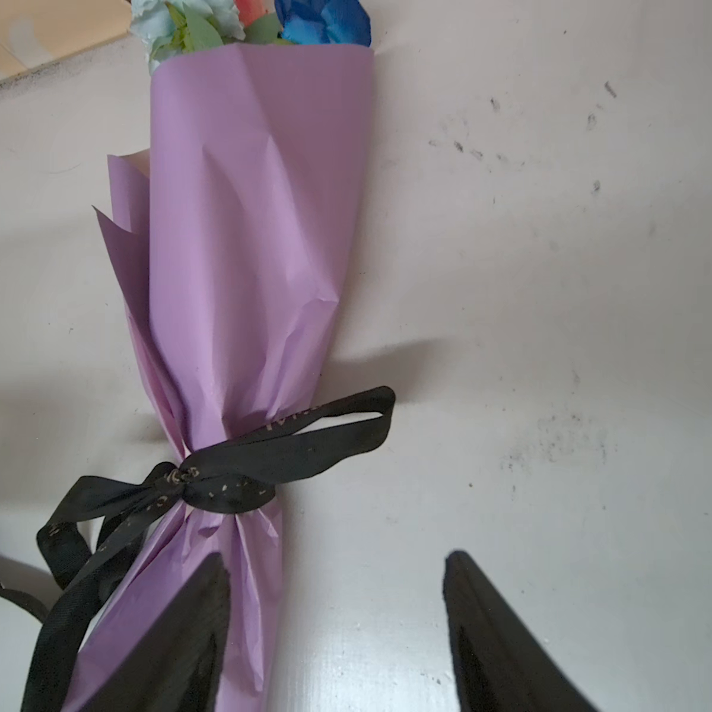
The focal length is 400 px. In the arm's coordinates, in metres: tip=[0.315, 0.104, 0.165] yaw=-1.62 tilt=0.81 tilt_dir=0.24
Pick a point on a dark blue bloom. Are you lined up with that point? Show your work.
Dark blue bloom: at (341, 28)
Going straight down, the gripper lands at: (407, 515)
Error right in the picture ≈ -0.023 m
Error up in the picture ≈ 0.305 m
Picture right, in the arm's axes = (cos(yaw), sin(yaw)) = (cos(-1.62), sin(-1.62)) = (-0.049, -0.999)
Picture up, in the arm's axes = (-sin(yaw), cos(yaw)) = (0.999, -0.049)
Move = error right * picture right + error up * picture up = -0.023 * (-0.049, -0.999) + 0.305 * (0.999, -0.049) = (0.306, 0.008) m
New position = tip + move = (0.315, 0.104) + (0.306, 0.008) = (0.621, 0.112) m
Distance to move = sqrt(0.306^2 + 0.008^2) = 0.306 m
Lined up (within 0.02 m)? 0.306 >= 0.02, so no
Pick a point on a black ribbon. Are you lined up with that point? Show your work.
Black ribbon: at (226, 478)
Going straight down, the gripper lands at: (407, 515)
Error right in the picture ≈ -0.092 m
Error up in the picture ≈ 0.020 m
Picture right, in the arm's axes = (cos(yaw), sin(yaw)) = (cos(-1.62), sin(-1.62)) = (-0.049, -0.999)
Picture up, in the arm's axes = (-sin(yaw), cos(yaw)) = (0.999, -0.049)
Move = error right * picture right + error up * picture up = -0.092 * (-0.049, -0.999) + 0.020 * (0.999, -0.049) = (0.024, 0.091) m
New position = tip + move = (0.315, 0.104) + (0.024, 0.091) = (0.339, 0.195) m
Distance to move = sqrt(0.024^2 + 0.091^2) = 0.094 m
Lined up (within 0.02 m)? 0.094 >= 0.02, so no
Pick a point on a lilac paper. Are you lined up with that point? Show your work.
Lilac paper: at (261, 114)
Going straight down, the gripper lands at: (407, 515)
Error right in the picture ≈ -0.050 m
Error up in the picture ≈ 0.185 m
Picture right, in the arm's axes = (cos(yaw), sin(yaw)) = (cos(-1.62), sin(-1.62)) = (-0.049, -0.999)
Picture up, in the arm's axes = (-sin(yaw), cos(yaw)) = (0.999, -0.049)
Move = error right * picture right + error up * picture up = -0.050 * (-0.049, -0.999) + 0.185 * (0.999, -0.049) = (0.187, 0.041) m
New position = tip + move = (0.315, 0.104) + (0.187, 0.041) = (0.502, 0.145) m
Distance to move = sqrt(0.187^2 + 0.041^2) = 0.191 m
Lined up (within 0.02 m)? 0.191 >= 0.02, so no
